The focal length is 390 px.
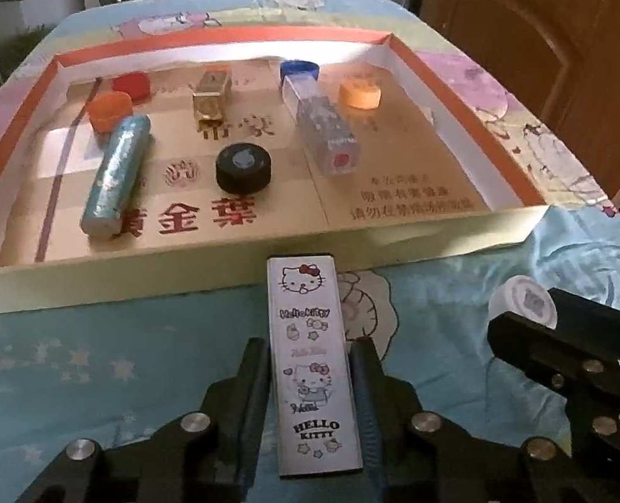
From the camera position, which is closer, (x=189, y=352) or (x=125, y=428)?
(x=125, y=428)

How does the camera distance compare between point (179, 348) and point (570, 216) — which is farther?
point (570, 216)

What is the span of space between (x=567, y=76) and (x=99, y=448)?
74.8cm

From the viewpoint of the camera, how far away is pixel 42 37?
1.311 m

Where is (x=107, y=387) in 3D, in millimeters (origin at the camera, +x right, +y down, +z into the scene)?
(-79, 53, 128)

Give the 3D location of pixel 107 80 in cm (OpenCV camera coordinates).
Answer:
(-16.8, -14.2, 26.5)

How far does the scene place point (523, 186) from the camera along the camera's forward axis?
19.0 centimetres

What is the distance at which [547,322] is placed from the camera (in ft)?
0.432

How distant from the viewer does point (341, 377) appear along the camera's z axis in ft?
0.379

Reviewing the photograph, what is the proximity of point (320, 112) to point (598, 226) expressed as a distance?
21.7 centimetres

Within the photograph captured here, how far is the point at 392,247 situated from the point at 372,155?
8.4 cm

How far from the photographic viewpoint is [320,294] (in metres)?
0.132

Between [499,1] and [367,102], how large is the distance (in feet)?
2.255

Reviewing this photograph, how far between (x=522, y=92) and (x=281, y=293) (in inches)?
29.18

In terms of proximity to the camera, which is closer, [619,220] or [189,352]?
[189,352]

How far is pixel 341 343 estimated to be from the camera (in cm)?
12.2

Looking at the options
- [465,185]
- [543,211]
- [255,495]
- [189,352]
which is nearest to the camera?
[255,495]

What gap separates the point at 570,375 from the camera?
95 mm

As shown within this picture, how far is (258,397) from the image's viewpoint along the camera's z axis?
0.098 metres

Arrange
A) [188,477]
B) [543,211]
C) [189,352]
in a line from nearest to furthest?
[188,477]
[189,352]
[543,211]

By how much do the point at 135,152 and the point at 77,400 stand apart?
0.131 m

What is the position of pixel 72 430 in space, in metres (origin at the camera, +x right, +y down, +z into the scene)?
(-0.090, 0.068, 0.114)

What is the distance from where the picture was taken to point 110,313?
0.147m
